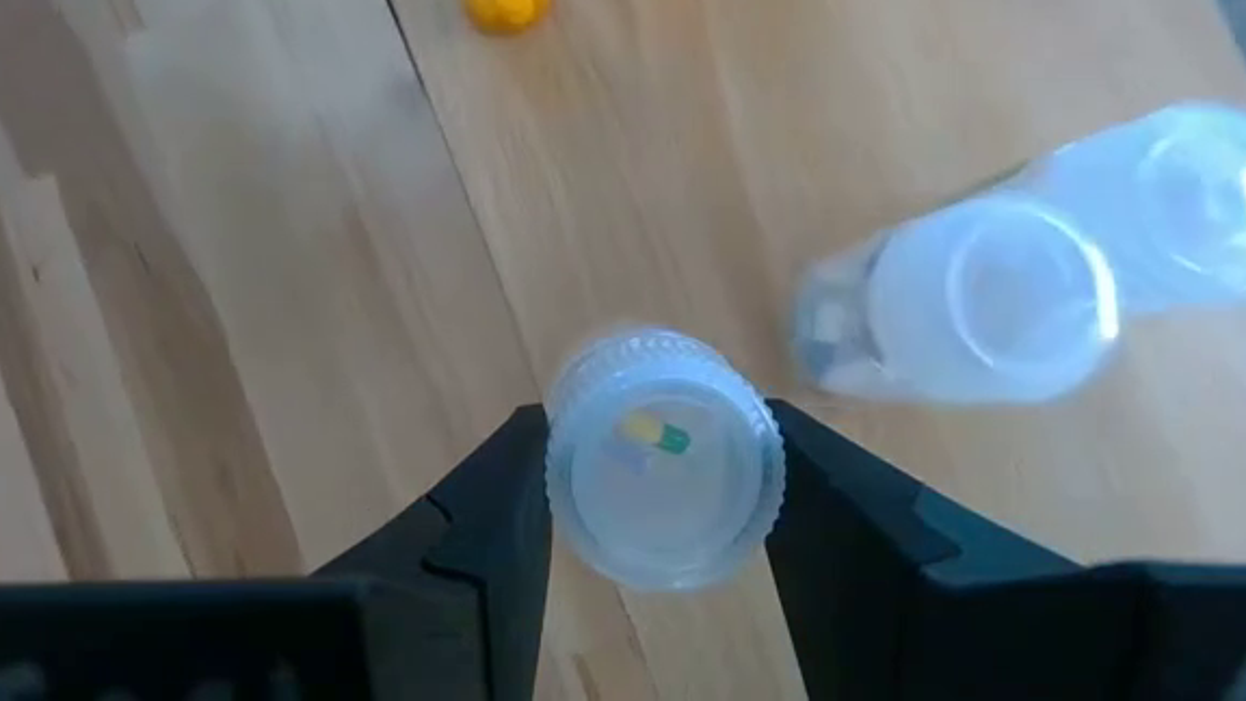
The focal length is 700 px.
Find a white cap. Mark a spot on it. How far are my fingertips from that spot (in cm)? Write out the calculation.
Where the fingertips would meet: pixel (659, 431), depth ≈ 10.9 cm
White cap: pixel (667, 448), depth ≈ 9.3 cm
Forward = object depth − fingertip depth = 9.3 − 10.9 = -1.6 cm
Right of the fingertips ≈ 0.0 cm
Down from the fingertips ≈ 0.0 cm
Straight-line distance = √(forward² + right² + down²) = √((-1.6)² + 0.0² + 0.0²) = 1.6 cm
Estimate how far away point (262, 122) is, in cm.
30.3
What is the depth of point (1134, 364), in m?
0.167
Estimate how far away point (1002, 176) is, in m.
0.171
